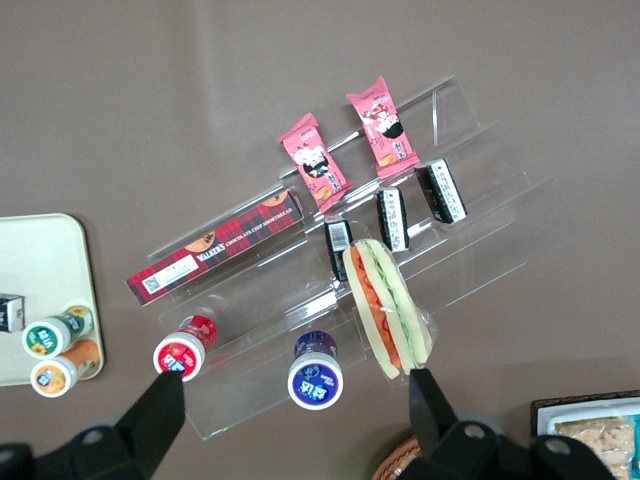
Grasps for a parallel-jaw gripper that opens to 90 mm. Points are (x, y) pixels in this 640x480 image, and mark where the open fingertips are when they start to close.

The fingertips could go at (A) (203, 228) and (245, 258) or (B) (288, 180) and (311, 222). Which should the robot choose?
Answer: A

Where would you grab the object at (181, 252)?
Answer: [[208, 225], [231, 265]]

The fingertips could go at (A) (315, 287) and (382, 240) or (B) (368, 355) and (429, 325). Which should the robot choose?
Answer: B

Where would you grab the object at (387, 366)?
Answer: [[349, 324], [415, 282]]

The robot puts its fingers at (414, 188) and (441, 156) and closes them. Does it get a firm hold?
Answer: Yes

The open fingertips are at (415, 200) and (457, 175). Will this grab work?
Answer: Yes

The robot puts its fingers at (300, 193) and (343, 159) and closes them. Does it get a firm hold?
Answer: No

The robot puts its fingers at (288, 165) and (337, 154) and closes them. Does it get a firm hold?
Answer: Yes

